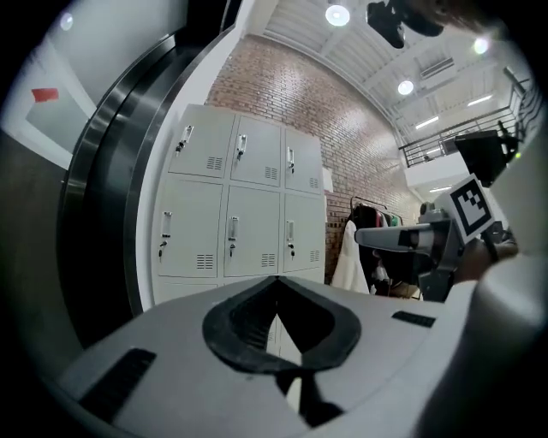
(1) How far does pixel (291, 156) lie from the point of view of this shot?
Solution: 72.7 cm
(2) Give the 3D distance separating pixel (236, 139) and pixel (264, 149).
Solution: 15.6 cm
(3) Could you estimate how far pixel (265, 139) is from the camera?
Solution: 66.6 cm
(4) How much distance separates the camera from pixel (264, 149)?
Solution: 65.8 cm
